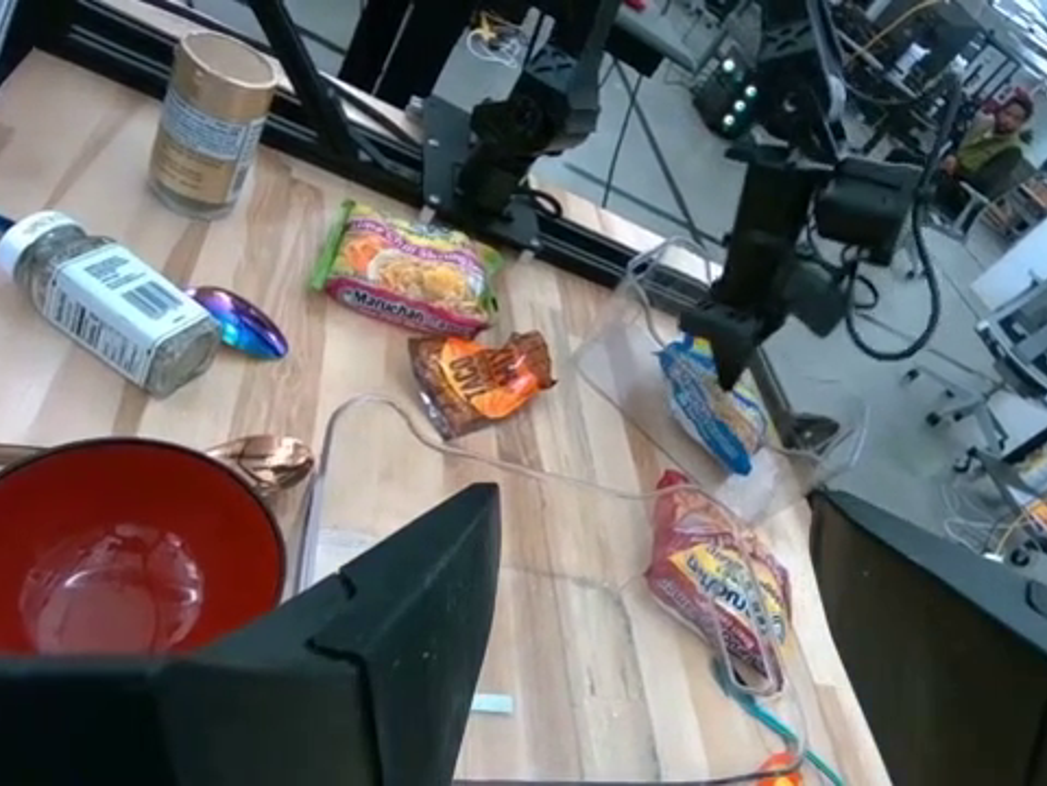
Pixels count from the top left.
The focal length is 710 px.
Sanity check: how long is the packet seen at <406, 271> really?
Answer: 5.2 in
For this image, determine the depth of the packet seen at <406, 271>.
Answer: 21.3 in
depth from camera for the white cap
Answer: 14.5 in
